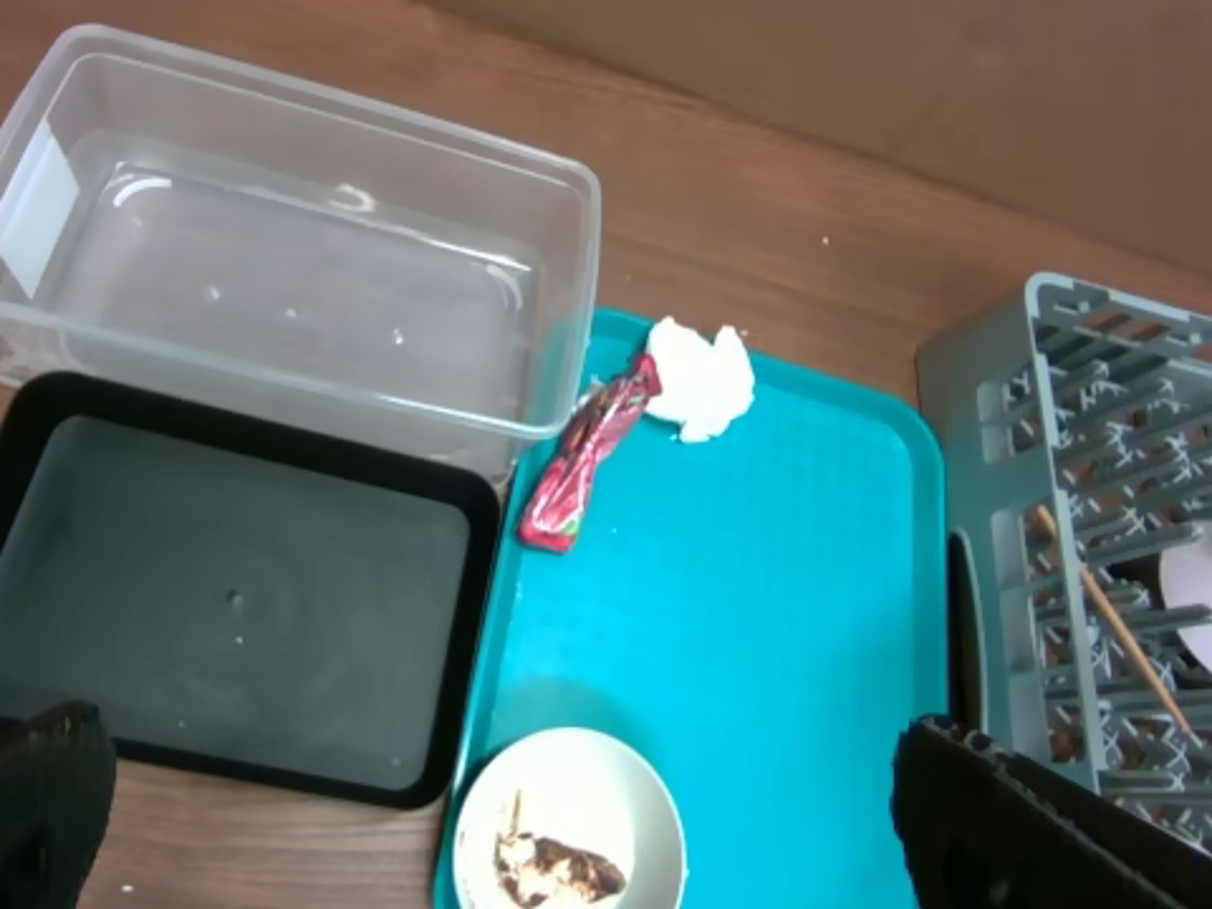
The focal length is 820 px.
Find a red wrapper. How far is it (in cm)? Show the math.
Pixel: (559, 506)
Opposite edges: (536, 546), (644, 355)
Size in the image = sqrt((644 - 536)^2 + (546 - 355)^2) = 219 px
True size: about 14.0 cm
Depth = focal length * true size / size in the image = 820 * 14.0 / 219 = 52.4 cm
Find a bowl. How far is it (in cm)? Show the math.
Pixel: (569, 786)
Opposite edges: (460, 818), (677, 818)
Size in the image = 677 - 460 = 217 px
True size: about 11.4 cm
Depth = focal length * true size / size in the image = 820 * 11.4 / 217 = 43.1 cm
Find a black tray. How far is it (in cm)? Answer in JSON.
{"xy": [215, 569], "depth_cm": 45.8}
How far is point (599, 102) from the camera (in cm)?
65.6
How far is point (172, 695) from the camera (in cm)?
43.1
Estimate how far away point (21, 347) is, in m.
0.438
